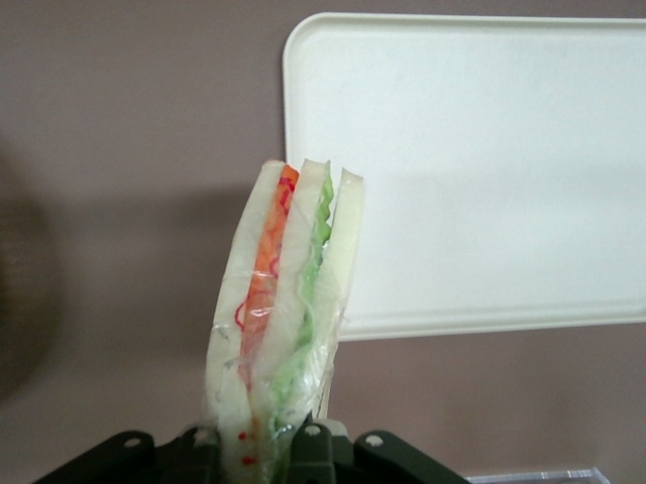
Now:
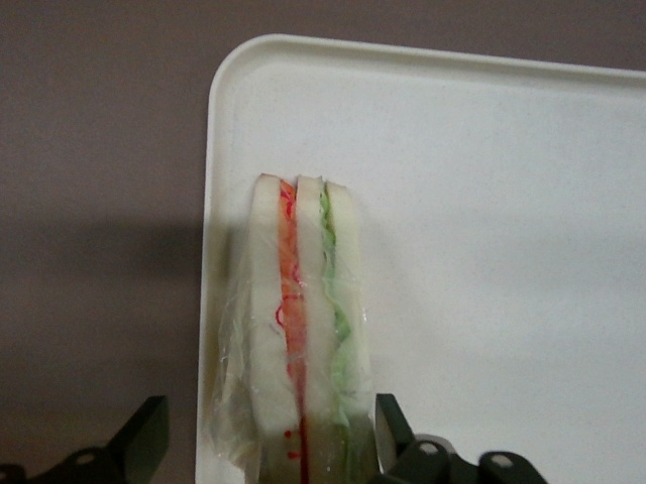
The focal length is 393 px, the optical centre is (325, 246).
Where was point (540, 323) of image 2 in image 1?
[500, 193]
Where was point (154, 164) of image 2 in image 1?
[248, 107]
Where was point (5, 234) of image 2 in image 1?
[156, 162]
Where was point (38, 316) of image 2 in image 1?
[181, 214]
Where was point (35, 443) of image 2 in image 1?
[188, 296]
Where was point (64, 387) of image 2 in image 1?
[201, 260]
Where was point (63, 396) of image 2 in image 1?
[201, 266]
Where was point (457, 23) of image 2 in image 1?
out of view
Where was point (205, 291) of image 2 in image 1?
hidden
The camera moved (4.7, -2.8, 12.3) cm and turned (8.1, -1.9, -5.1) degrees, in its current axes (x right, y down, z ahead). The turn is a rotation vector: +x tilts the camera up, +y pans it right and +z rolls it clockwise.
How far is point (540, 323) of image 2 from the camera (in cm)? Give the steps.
Match in image 1: (500, 193)
Lens distortion: small
With the camera's turn undone = (500, 193) rotated by (-8.1, 1.9, 5.1) degrees = (516, 265)
Shift in y = 265 - 323 = -58 px
Pixels from centre = 265 - 246 = 19 px
Depth = (focal length × move down - pixels from centre × move ahead) / shift = (393 × (-2.8) - 19 × 12.3) / (-58) = (-1100.4 - 233.7) / (-58) = -1334.1 / (-58) = 23.0 cm
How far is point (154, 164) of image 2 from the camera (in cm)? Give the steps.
Match in image 1: (248, 107)
Lens distortion: small
With the camera's turn undone = (248, 107) rotated by (-8.1, 1.9, 5.1) degrees = (274, 162)
Shift in x = 274 - 154 = 120 px
Pixels from centre = 274 - 325 = -51 px
Depth = (focal length × move right - pixels from centre × move ahead) / shift = (393 × 4.7 - (-51) × 12.3) / 120 = (1847.1 - (-627.3)) / 120 = 2474.4 / 120 = 20.6 cm
